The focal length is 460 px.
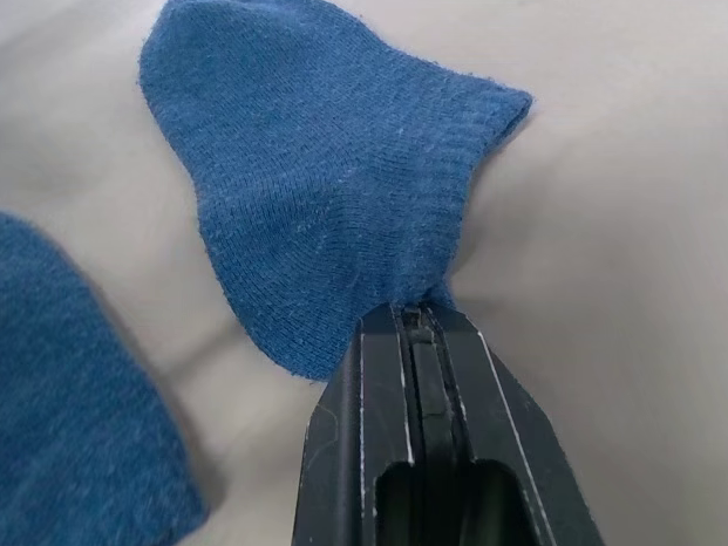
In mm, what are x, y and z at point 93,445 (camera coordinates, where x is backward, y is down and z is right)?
(-91, 34, -54)

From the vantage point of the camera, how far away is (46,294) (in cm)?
11.2

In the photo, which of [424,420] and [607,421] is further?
[607,421]

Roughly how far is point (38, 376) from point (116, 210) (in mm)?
61

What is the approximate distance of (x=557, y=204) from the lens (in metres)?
0.111

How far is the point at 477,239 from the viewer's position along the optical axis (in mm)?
109

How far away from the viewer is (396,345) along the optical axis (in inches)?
2.97

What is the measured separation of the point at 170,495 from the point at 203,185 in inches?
2.79

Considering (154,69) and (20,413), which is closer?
(20,413)

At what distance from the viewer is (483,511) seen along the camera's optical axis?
58 mm

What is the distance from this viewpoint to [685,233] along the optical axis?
0.104 meters

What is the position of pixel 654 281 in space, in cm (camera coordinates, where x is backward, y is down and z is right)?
(-10.0, 0.2, 6.3)

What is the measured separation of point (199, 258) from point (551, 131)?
10.0 centimetres

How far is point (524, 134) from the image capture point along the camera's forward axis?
0.122m

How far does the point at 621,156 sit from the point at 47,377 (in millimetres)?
145

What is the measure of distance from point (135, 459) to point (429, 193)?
0.261 feet

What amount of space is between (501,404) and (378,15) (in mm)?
152

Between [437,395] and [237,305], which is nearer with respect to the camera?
[437,395]

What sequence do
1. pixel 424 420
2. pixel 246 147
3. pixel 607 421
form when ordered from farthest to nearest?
pixel 246 147, pixel 607 421, pixel 424 420

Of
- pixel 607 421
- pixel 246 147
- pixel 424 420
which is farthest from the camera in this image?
pixel 246 147

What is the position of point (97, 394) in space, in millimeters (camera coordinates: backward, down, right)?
(-97, 26, -57)

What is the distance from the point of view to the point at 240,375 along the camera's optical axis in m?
0.109

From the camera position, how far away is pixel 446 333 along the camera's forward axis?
78 mm
